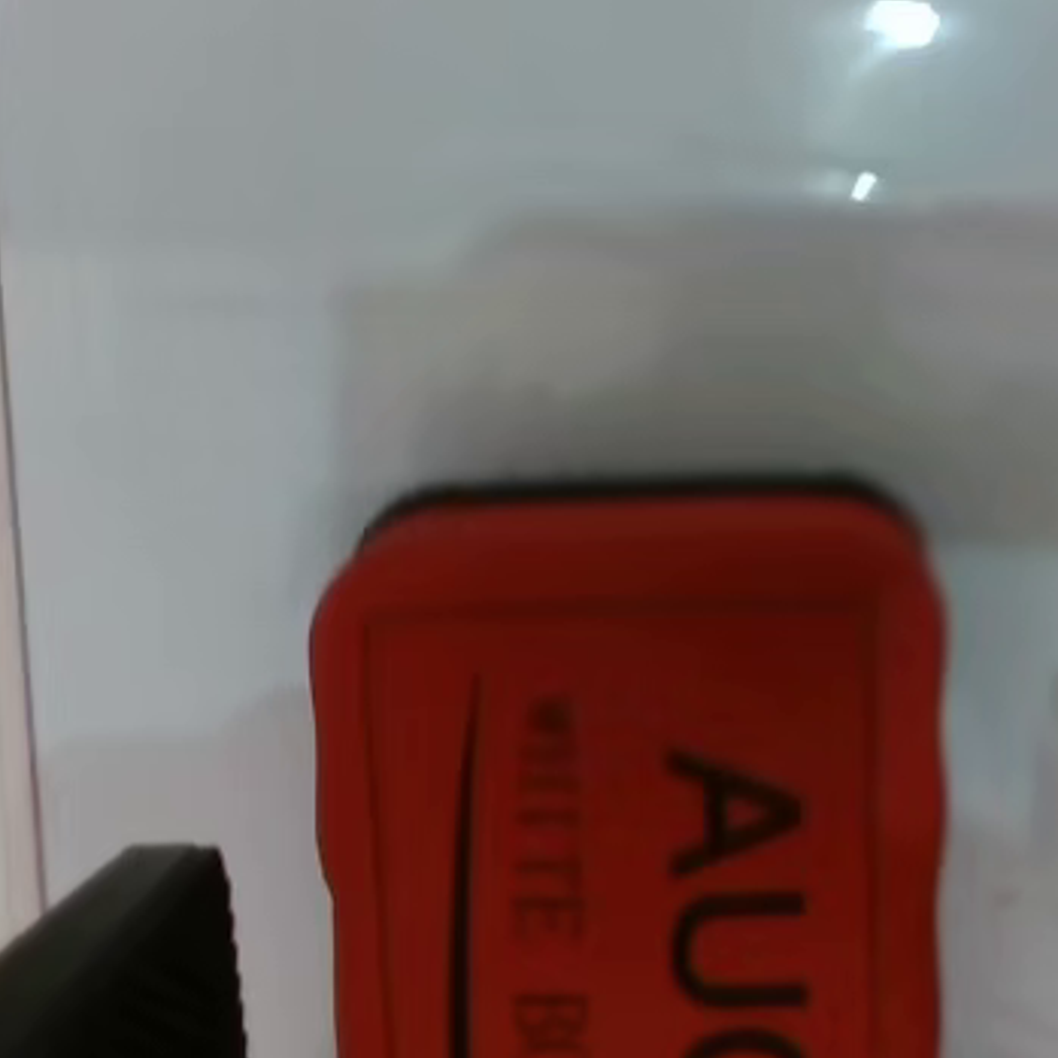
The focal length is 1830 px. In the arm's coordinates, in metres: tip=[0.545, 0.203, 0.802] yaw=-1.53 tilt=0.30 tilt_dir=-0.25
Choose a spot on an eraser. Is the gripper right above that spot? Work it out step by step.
Eraser: at (647, 829)
Where the gripper would land: (727, 755)
Error right in the picture ≈ -0.007 m
Error up in the picture ≈ -0.007 m
Picture right, in the arm's axes = (cos(yaw), sin(yaw)) = (cos(-1.53), sin(-1.53)) = (0.041, -0.999)
Picture up, in the arm's axes = (-sin(yaw), cos(yaw)) = (0.999, 0.041)
Move = error right × picture right + error up × picture up = -0.007 × (0.041, -0.999) + (-0.007) × (0.999, 0.041) = (-0.007, 0.007) m
New position = tip + move = (0.545, 0.203) + (-0.007, 0.007) = (0.538, 0.210) m
Distance to move = √((-0.007)² + 0.007²) = 0.010 m
Lined up (within 0.02 m)? 0.010 < 0.02, so yes
